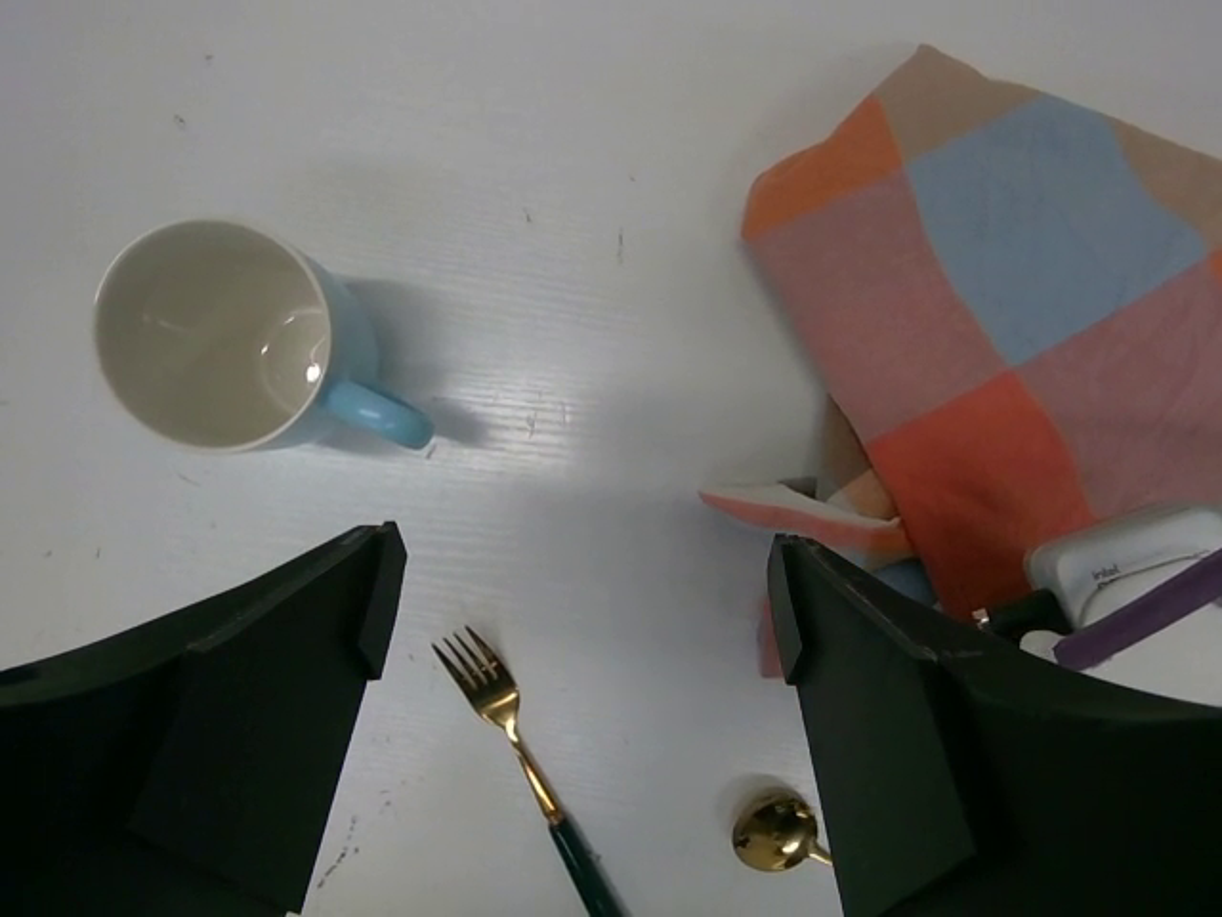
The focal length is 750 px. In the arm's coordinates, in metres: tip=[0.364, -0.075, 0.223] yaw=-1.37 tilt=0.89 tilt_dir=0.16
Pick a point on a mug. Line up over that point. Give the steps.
Mug: pixel (235, 348)
Going straight down, the gripper lands at: (579, 504)
Error right in the picture ≈ -0.148 m
Error up in the picture ≈ 0.068 m
Picture right, in the arm's axes = (cos(yaw), sin(yaw)) = (cos(-1.37), sin(-1.37)) = (0.199, -0.980)
Picture up, in the arm's axes = (-sin(yaw), cos(yaw)) = (0.980, 0.199)
Move = error right * picture right + error up * picture up = -0.148 * (0.199, -0.980) + 0.068 * (0.980, 0.199) = (0.037, 0.159) m
Goal = tip + move = (0.364, -0.075) + (0.037, 0.159) = (0.401, 0.084) m
Distance to move = sqrt(0.037^2 + 0.159^2) = 0.163 m
Lined up already (within 0.02 m)? 0.163 >= 0.02, so no
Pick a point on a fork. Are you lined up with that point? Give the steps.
Fork: pixel (478, 669)
Going straight down, the gripper lands at: (579, 504)
Error right in the picture ≈ -0.047 m
Error up in the picture ≈ -0.078 m
Picture right, in the arm's axes = (cos(yaw), sin(yaw)) = (cos(-1.37), sin(-1.37)) = (0.199, -0.980)
Picture up, in the arm's axes = (-sin(yaw), cos(yaw)) = (0.980, 0.199)
Move = error right * picture right + error up * picture up = -0.047 * (0.199, -0.980) + (-0.078) * (0.980, 0.199) = (-0.086, 0.031) m
Goal = tip + move = (0.364, -0.075) + (-0.086, 0.031) = (0.278, -0.044) m
Distance to move = sqrt((-0.086)^2 + 0.031^2) = 0.091 m
Lined up (within 0.02 m)? 0.091 >= 0.02, so no
